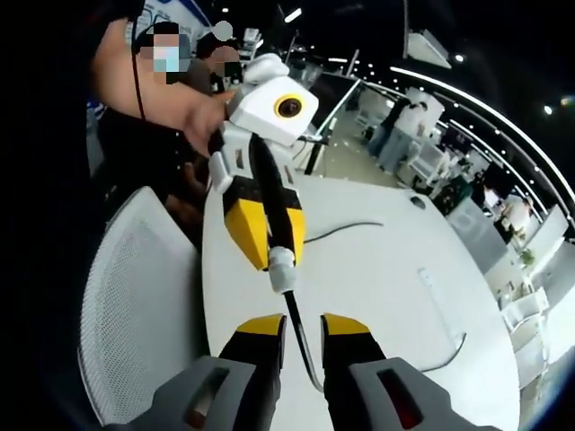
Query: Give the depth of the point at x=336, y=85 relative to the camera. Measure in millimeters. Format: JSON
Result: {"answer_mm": 517}
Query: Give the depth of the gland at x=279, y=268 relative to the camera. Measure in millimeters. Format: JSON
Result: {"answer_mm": 118}
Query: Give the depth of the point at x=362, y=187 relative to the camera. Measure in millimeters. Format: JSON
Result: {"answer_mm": 752}
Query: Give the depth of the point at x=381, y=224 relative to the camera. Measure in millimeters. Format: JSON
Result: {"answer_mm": 604}
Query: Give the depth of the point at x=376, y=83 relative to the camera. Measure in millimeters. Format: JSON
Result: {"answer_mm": 4032}
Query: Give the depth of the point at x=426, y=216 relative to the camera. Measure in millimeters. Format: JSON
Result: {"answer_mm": 791}
